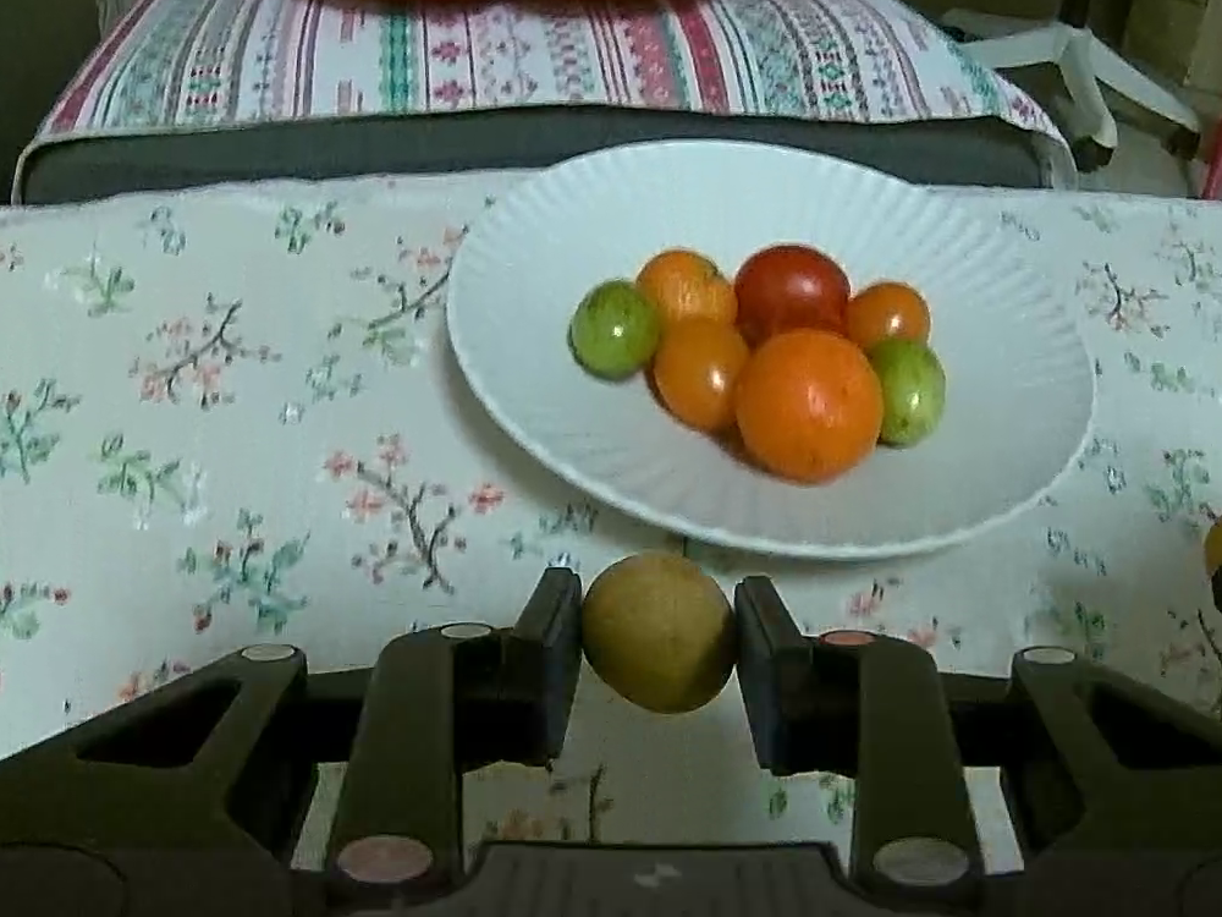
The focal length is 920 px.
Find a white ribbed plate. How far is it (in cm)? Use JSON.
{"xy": [1025, 308], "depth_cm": 31.2}
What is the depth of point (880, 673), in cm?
10.0
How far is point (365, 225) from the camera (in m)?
0.353
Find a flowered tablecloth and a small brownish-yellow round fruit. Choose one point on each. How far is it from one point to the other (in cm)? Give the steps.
Flowered tablecloth: pixel (109, 430), depth ≈ 26.3 cm
Small brownish-yellow round fruit: pixel (659, 632), depth ≈ 14.4 cm
Gap in the image plane ≈ 18.2 cm
Depth gap = 26.3 - 14.4 = 11.9 cm
Total distance = √(gap in the image plane² + depth gap²) = √(18.2² + 11.9²) = 21.7 cm
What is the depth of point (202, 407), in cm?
27.8
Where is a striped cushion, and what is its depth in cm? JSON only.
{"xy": [512, 51], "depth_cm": 41.3}
